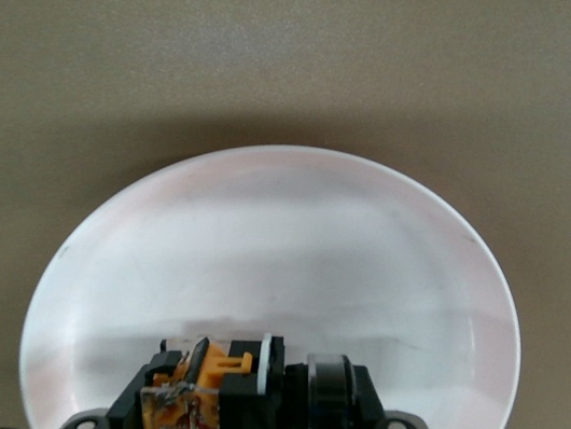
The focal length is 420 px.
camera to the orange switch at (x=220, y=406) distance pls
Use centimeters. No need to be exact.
12 centimeters
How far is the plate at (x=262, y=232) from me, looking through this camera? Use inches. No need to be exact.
6 inches
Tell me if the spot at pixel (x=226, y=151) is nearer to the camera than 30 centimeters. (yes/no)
yes
